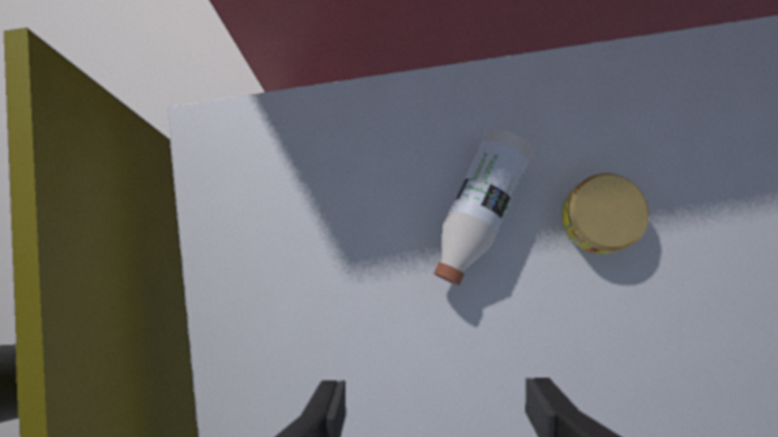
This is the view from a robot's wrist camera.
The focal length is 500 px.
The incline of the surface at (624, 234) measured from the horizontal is 1 degree.
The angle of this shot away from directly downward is 12 degrees.
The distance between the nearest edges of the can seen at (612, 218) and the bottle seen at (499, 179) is 2.2 inches.
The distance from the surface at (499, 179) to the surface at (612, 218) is 5.1 inches.
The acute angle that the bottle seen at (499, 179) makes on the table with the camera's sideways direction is 64 degrees.
